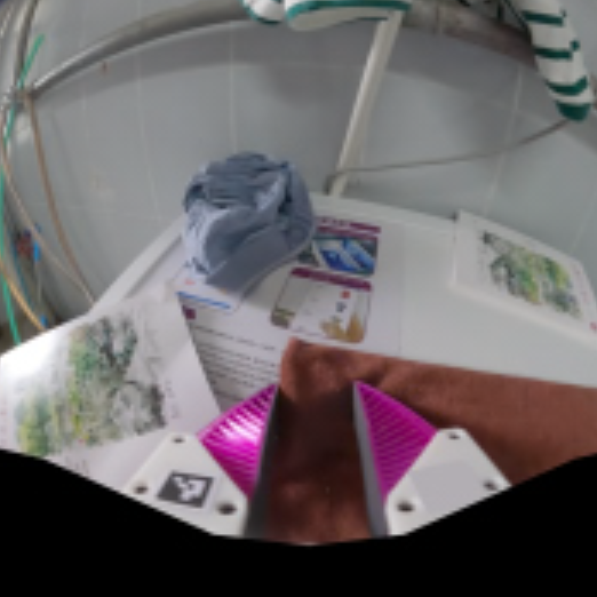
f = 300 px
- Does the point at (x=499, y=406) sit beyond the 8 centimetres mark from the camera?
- Yes
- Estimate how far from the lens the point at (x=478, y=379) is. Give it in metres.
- 0.186 metres
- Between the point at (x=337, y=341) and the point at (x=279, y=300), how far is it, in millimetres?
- 66 millimetres
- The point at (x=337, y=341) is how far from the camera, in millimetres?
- 237 millimetres
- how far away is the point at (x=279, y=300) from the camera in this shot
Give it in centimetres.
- 26.7 centimetres
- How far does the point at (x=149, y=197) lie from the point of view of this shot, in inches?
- 21.6 inches
